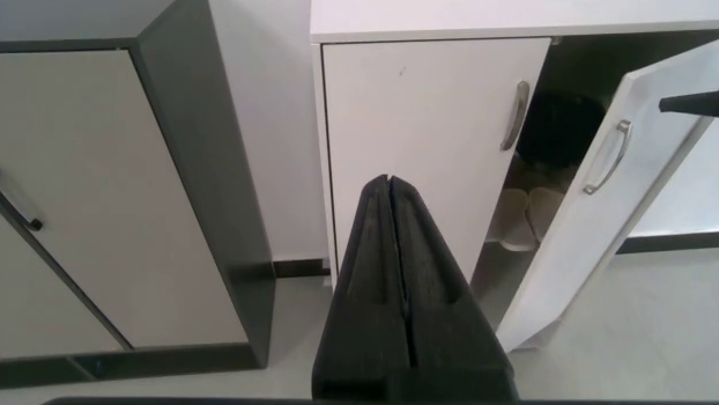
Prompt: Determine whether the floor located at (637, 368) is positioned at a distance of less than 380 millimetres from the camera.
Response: nope

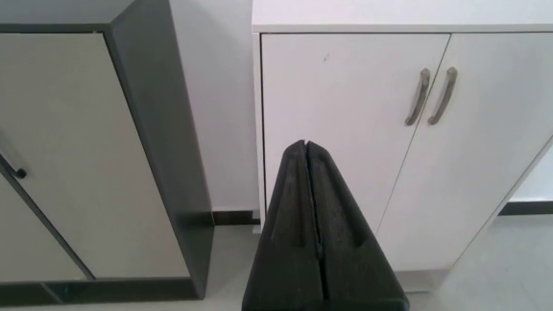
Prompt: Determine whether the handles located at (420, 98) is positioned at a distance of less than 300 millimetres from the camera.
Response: nope

